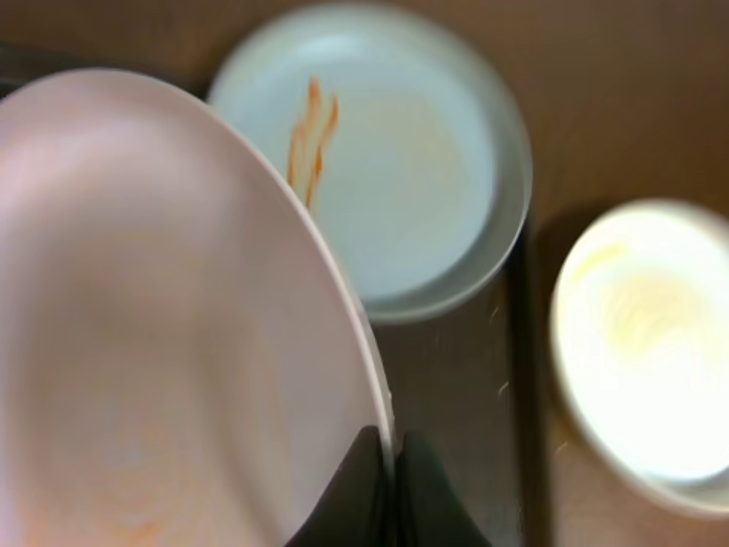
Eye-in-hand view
Guess how far the pale pink plate at 122,335 is from the lens. (in inches)

5.3 in

Is the point at 550,517 farther from the camera than the point at 366,418, or is it the other way around?

the point at 550,517

In this picture, how far from the camera is the point at 246,341 in inches?

4.5 in

